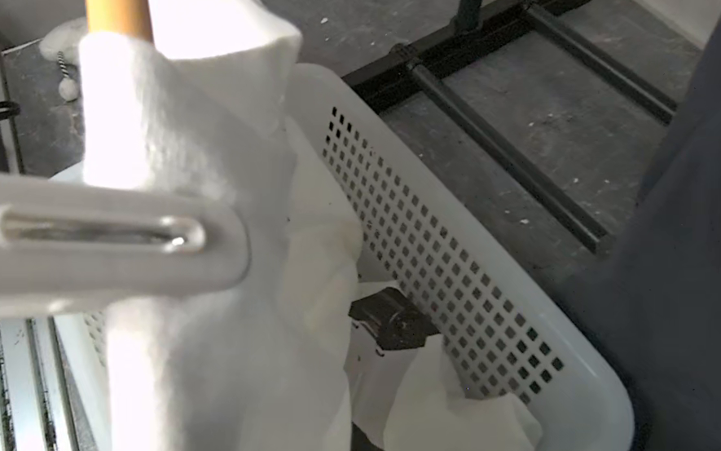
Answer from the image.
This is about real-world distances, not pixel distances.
Point 44,384 lies at a distance from point 367,75 of about 39.1cm.
Looking at point 496,232 and point 576,99, the one further back is point 576,99.
Point 463,373 appears at a camera distance of 39.3cm.
